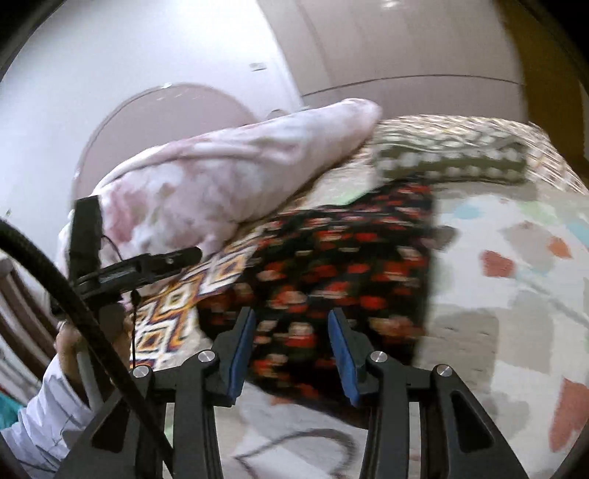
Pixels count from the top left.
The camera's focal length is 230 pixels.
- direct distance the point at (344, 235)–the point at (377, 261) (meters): 0.054
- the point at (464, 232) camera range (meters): 0.289
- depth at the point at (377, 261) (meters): 0.205
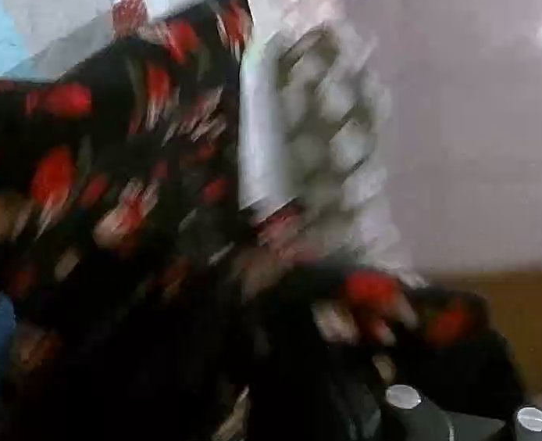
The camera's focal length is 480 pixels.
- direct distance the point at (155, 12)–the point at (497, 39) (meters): 2.001
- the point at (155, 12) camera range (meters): 0.228
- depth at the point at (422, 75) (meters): 1.963
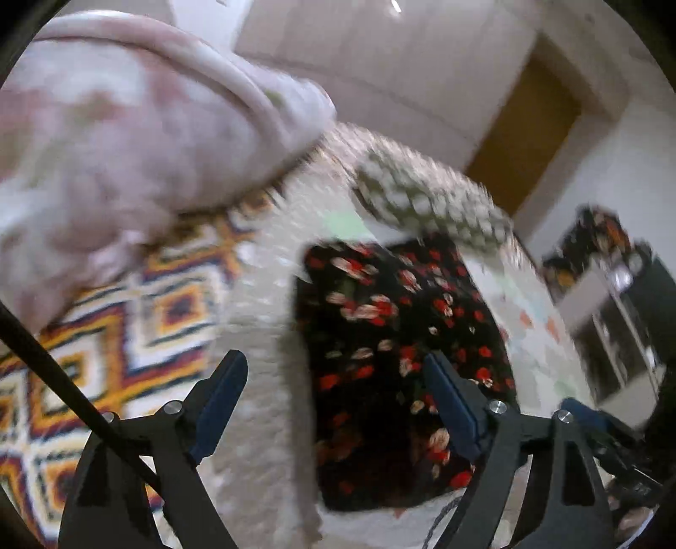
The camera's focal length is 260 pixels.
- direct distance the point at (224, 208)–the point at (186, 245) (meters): 0.108
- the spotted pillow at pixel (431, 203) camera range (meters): 0.478
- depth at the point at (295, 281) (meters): 0.317
